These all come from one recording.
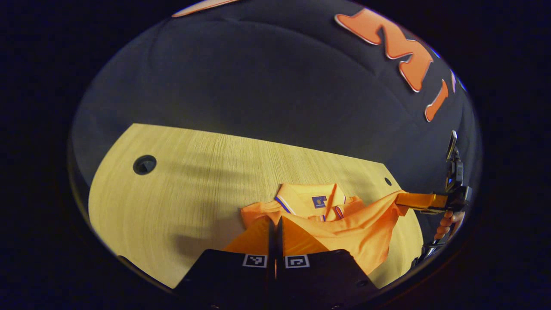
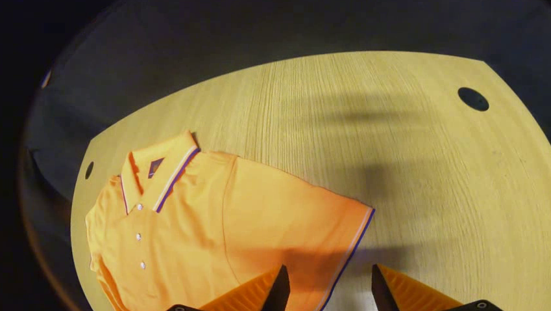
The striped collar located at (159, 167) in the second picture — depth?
0.248 meters.
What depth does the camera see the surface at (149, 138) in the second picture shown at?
0.326 meters.
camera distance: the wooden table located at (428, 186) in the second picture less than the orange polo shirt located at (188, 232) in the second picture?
Yes.
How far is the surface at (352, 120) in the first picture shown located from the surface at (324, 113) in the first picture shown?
0.097 meters.
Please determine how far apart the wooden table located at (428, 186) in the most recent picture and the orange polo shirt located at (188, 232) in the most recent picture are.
0.245 meters.
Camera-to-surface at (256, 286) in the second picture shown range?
0.109 meters.
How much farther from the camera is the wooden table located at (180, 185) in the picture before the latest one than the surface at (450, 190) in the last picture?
0.047 meters.
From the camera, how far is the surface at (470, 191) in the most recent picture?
0.134 meters.
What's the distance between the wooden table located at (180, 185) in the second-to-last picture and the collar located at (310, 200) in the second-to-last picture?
0.242 meters.
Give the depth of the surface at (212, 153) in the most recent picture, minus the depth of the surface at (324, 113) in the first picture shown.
-0.063 meters.
